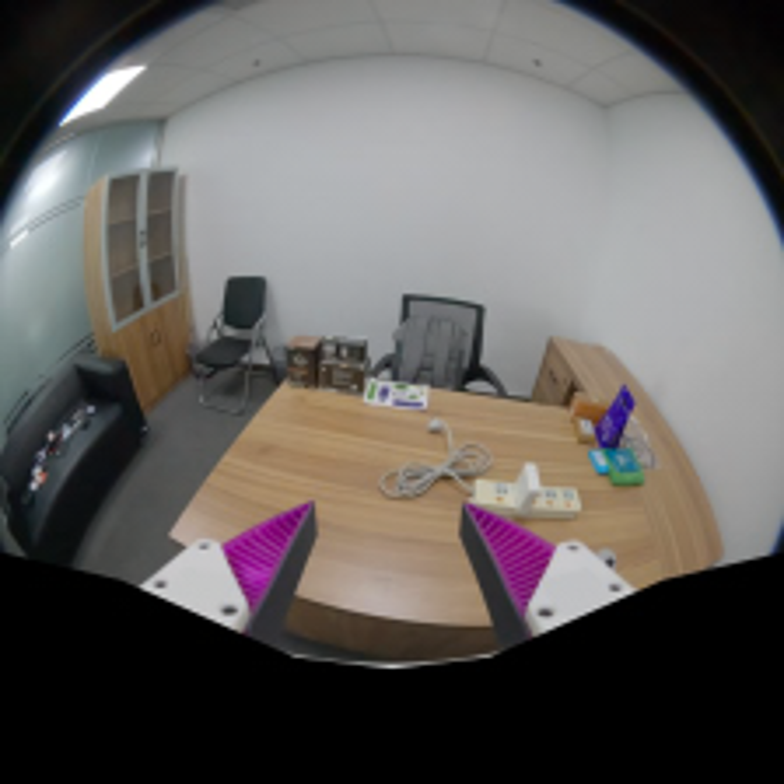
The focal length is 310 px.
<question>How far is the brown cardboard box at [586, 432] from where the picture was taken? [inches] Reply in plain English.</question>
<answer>Close to 31.5in.</answer>
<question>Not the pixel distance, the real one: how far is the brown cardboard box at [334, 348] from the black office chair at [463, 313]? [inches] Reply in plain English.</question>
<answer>Approximately 31.5in.</answer>
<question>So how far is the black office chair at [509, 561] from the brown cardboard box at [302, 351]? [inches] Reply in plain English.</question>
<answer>roughly 33.9in</answer>
